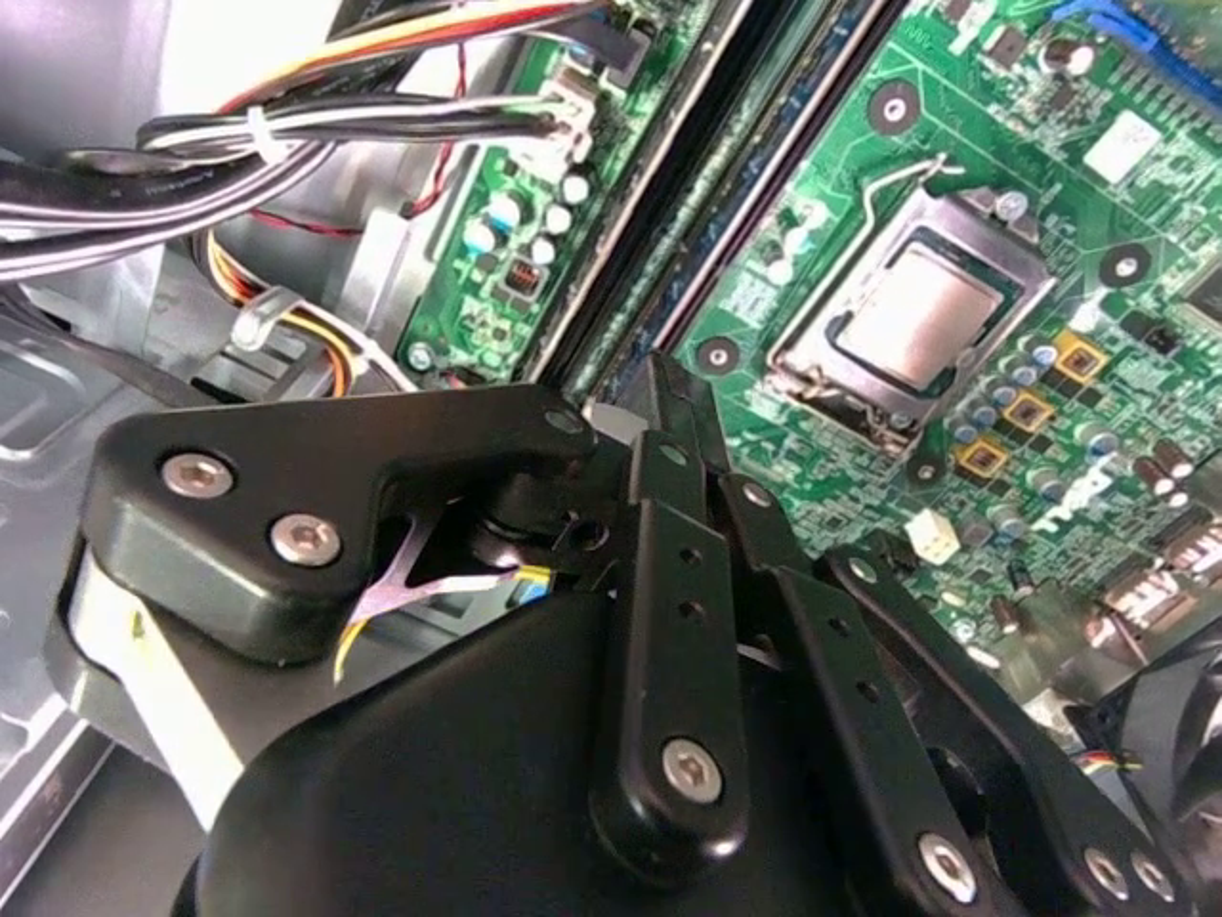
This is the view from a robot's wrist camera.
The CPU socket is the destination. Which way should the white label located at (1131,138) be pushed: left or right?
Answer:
left
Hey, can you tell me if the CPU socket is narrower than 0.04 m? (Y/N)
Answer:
N
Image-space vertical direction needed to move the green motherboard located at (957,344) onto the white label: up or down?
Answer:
up
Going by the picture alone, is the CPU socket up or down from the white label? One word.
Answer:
down
